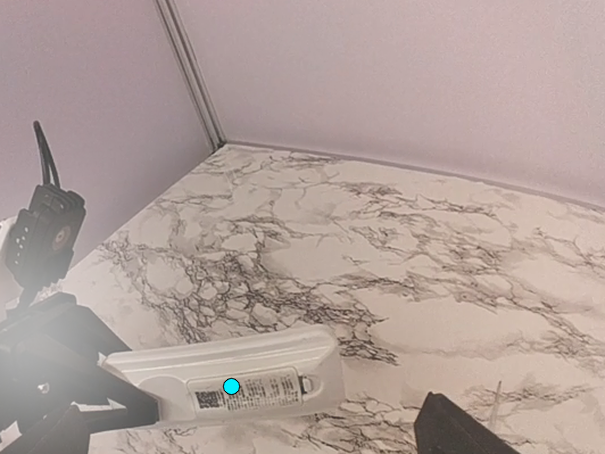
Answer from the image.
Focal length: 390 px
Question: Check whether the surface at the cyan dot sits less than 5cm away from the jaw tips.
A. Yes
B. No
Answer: B. No

